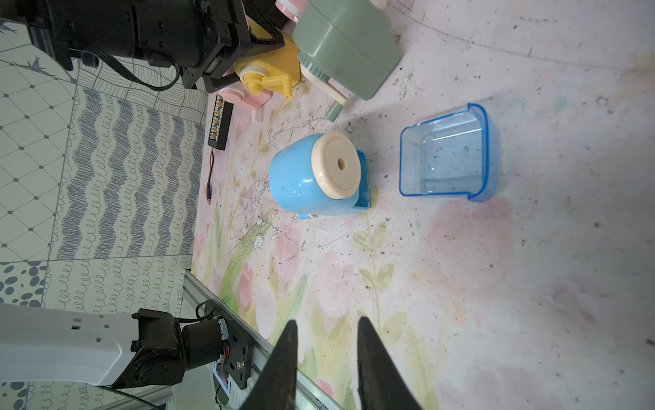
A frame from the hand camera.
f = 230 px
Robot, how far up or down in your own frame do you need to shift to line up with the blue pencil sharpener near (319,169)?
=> up by 3.3 centimetres
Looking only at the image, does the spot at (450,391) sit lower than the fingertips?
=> yes
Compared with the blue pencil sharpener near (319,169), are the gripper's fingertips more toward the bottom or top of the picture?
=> bottom
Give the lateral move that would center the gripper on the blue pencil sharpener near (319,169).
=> left by 0.5 centimetres
